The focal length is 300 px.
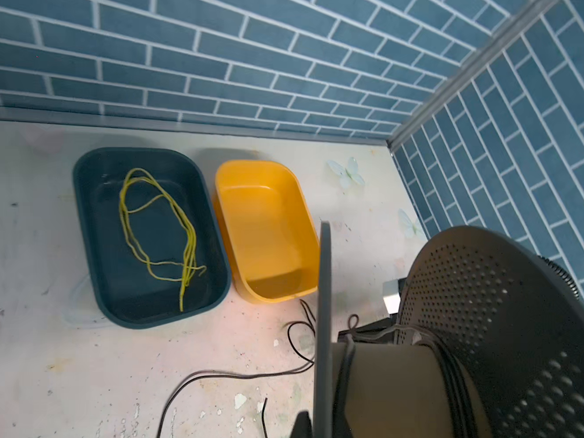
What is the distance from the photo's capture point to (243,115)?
67.1cm

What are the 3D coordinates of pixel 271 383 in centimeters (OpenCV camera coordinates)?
(-3.1, 25.1, 46.5)

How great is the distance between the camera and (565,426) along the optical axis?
65 millimetres

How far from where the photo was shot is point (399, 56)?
65.8 centimetres

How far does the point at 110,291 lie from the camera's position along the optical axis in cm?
42.3

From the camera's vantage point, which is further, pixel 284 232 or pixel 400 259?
pixel 400 259

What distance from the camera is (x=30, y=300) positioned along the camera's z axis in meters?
0.391

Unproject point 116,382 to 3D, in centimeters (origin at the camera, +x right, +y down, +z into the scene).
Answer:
(-22.4, 19.8, 38.7)

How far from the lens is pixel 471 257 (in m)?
0.115

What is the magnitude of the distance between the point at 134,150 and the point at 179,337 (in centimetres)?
26.4

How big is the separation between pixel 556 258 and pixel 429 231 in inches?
12.74

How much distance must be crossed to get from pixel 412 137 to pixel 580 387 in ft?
3.123

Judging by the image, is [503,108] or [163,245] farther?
[503,108]

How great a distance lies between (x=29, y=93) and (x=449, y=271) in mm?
616

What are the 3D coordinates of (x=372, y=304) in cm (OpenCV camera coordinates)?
(17.8, 17.8, 62.4)

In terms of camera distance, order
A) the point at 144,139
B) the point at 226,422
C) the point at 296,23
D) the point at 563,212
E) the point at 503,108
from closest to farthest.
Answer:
the point at 226,422 → the point at 296,23 → the point at 144,139 → the point at 563,212 → the point at 503,108

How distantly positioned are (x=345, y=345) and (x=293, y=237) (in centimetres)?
47.3

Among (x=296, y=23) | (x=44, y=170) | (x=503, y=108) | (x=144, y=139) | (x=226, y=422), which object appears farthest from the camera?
(x=503, y=108)

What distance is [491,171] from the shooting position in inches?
28.65

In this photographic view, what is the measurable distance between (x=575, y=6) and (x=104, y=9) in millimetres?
828

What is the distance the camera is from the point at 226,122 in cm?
67.2

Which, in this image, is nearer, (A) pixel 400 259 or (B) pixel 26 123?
(B) pixel 26 123

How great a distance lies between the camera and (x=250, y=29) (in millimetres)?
508
